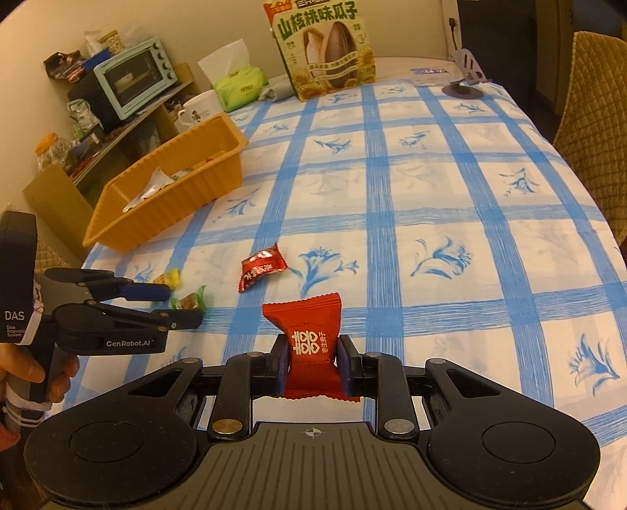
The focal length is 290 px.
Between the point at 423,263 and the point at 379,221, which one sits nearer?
the point at 423,263

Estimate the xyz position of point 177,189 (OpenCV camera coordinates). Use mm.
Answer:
(-176, -107, 343)

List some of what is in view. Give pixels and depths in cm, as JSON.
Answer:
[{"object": "red sweet", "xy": [311, 345], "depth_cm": 13.4}]

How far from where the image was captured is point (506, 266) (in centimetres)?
21.8

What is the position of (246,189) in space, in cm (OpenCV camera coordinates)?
(-9.2, -11.3, 38.8)

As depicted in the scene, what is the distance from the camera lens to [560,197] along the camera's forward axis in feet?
0.800

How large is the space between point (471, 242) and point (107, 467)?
28.6cm

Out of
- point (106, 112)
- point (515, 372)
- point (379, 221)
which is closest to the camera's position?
point (515, 372)

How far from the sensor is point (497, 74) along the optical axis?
67.7 cm

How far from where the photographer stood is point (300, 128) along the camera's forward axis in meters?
0.471

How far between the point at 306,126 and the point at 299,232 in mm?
269

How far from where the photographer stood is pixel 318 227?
30.4 centimetres

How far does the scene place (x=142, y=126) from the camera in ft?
3.539

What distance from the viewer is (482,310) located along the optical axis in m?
0.203

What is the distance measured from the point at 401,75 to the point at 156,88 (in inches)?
44.82

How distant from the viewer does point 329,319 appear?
14.5 cm

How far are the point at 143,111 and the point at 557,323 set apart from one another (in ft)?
4.676

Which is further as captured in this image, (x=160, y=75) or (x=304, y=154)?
(x=160, y=75)
